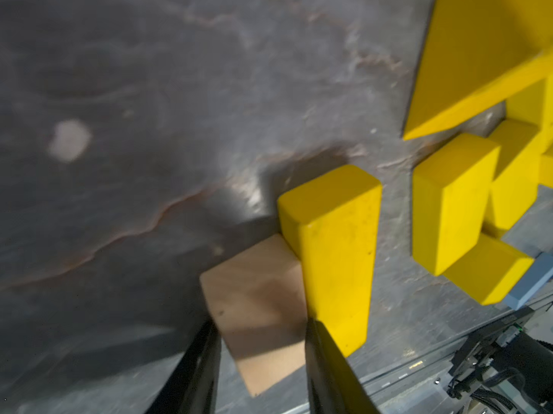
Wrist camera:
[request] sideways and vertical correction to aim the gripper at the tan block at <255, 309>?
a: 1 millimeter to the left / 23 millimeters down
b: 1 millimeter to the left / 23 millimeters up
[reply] b
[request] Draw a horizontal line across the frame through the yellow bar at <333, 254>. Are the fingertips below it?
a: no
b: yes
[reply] b
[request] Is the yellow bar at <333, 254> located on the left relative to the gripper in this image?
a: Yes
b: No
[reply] b
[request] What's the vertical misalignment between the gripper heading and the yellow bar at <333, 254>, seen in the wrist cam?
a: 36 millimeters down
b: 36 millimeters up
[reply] b
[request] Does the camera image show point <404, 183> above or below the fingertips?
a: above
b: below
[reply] a
